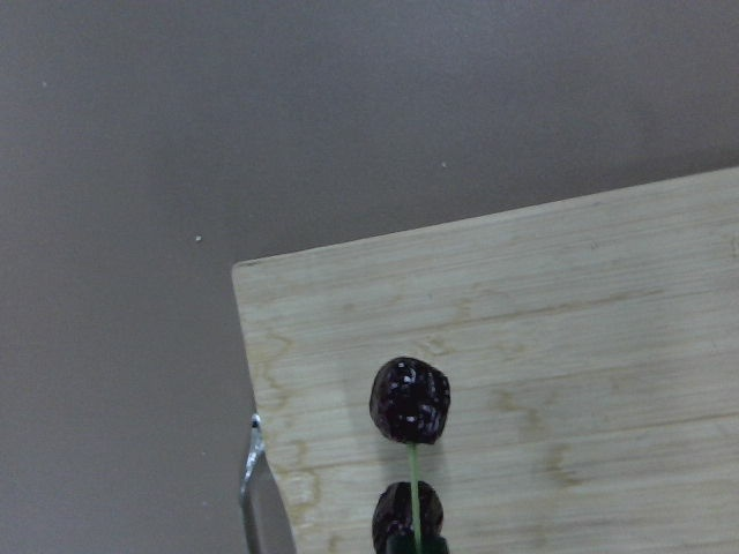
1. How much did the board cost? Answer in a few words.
Can't tell from the photo.
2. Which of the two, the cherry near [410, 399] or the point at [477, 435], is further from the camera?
Of the two, the cherry near [410, 399] and the point at [477, 435], the farther is the point at [477, 435].
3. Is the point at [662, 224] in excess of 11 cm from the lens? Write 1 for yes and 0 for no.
1
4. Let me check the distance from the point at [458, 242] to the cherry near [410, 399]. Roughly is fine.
distance from the point at [458, 242] to the cherry near [410, 399] is roughly 7 cm
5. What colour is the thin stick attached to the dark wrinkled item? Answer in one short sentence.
The thin stick is green.
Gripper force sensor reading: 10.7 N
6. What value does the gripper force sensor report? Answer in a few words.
10.7 N
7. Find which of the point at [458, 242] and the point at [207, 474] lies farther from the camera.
When the point at [458, 242] and the point at [207, 474] are compared by camera distance, the farther is the point at [207, 474].
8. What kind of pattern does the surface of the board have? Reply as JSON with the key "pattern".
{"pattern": "wood grain"}
